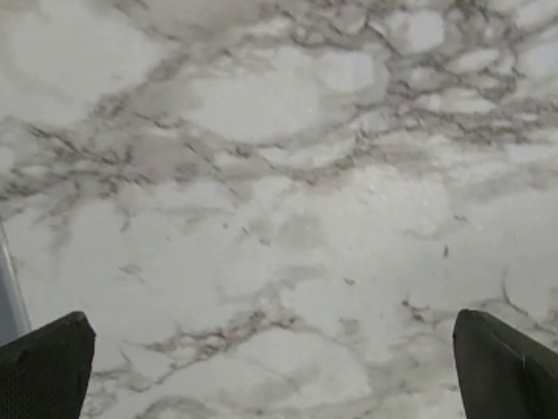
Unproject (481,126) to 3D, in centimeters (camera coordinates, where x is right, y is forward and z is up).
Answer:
(10.5, 32.0, 4.3)

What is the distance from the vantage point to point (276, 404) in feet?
1.183

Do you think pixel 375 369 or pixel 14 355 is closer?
pixel 14 355

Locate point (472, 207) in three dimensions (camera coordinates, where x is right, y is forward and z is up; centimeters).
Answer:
(10.2, 32.3, 0.1)

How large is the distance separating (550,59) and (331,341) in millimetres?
189

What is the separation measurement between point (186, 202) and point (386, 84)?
135 millimetres

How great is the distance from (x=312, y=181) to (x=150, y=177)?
101 millimetres

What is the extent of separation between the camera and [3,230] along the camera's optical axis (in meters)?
0.415

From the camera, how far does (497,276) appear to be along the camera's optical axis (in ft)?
1.049

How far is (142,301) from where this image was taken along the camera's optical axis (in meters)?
0.385

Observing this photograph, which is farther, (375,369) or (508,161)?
(375,369)

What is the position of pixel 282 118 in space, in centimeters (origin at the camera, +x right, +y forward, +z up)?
(0.3, 35.3, 5.1)

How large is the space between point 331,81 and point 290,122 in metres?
0.032

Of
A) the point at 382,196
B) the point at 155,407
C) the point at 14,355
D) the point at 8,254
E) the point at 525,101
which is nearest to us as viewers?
the point at 14,355

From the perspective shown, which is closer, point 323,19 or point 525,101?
point 525,101

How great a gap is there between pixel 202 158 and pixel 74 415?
0.244 m

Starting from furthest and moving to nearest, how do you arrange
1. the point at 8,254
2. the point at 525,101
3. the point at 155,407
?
the point at 8,254 > the point at 155,407 > the point at 525,101

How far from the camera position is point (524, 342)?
0.116m

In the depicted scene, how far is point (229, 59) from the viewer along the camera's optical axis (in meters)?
0.361

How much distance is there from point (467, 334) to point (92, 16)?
1.075ft

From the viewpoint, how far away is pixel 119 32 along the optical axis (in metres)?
0.381

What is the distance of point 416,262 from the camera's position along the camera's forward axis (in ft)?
1.091

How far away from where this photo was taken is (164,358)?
0.382 metres
